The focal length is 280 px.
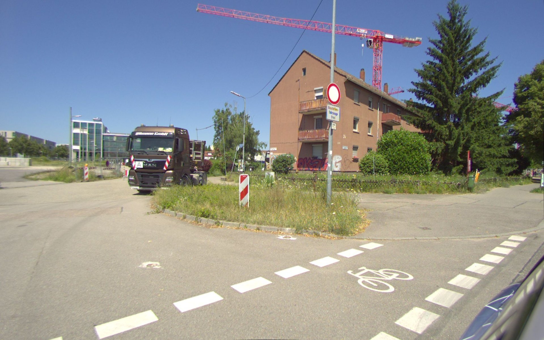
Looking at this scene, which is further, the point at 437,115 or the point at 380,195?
the point at 437,115

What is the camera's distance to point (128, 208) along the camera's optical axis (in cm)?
975

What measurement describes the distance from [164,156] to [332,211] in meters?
9.28

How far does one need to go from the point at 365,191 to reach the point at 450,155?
55.7 ft

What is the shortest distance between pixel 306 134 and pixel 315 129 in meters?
1.08

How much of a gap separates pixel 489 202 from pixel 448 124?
17411 mm

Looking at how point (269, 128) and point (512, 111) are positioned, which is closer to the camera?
point (269, 128)

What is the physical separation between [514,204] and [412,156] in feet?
51.9

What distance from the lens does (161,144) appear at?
14349 mm

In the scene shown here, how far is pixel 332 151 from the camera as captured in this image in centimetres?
2648

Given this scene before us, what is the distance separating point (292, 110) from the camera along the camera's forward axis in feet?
97.7

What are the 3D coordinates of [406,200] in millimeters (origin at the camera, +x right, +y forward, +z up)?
(5498, 11218, -1305)

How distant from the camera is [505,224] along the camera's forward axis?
719 cm

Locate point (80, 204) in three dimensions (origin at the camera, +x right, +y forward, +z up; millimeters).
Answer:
(-6980, 10426, -1367)

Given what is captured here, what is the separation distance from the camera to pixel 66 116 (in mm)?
41786

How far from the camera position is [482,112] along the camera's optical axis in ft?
91.4

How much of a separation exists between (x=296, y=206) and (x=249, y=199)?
214 centimetres

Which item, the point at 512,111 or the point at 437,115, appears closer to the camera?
the point at 437,115

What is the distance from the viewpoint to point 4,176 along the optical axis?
2330cm

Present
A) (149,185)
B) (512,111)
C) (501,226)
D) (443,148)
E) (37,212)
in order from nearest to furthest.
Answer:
(501,226) < (37,212) < (149,185) < (443,148) < (512,111)

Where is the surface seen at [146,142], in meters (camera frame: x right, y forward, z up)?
(-6.82, 15.80, 1.31)

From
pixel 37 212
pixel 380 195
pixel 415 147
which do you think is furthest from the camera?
pixel 415 147

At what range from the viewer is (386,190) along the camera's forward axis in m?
15.1
